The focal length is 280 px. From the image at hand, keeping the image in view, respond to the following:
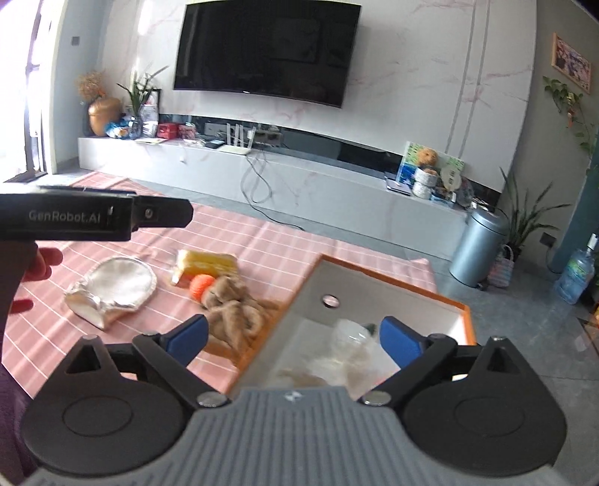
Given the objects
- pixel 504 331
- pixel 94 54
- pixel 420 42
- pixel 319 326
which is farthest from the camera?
pixel 94 54

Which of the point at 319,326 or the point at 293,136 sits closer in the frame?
the point at 319,326

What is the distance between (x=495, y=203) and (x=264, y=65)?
1.764 meters

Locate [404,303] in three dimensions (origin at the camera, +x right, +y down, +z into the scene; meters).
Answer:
(0.144, 0.067, 0.347)

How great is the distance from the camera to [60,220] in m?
0.085

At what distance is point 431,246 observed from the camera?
1.579 m

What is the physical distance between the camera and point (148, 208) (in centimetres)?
14.2

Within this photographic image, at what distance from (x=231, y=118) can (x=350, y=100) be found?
825 mm

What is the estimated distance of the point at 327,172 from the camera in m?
1.585

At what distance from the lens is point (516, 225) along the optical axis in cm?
142.0

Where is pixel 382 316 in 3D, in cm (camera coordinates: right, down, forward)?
(12.0, 8.9, 37.0)

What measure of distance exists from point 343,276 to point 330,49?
155.6cm

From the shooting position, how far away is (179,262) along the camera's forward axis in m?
0.423

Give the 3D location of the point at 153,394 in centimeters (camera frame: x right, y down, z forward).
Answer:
(-3.2, 3.3, 5.2)

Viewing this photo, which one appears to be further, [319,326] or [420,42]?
[420,42]

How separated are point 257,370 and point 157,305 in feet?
0.741

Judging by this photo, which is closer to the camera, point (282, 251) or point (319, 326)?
point (319, 326)

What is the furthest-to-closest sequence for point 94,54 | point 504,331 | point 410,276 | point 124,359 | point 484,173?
1. point 94,54
2. point 484,173
3. point 504,331
4. point 410,276
5. point 124,359

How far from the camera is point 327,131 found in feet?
5.470

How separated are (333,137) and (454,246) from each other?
3.358 ft

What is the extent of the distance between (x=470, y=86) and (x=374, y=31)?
68.6 centimetres

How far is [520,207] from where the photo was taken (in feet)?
4.807

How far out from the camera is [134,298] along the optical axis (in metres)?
0.377
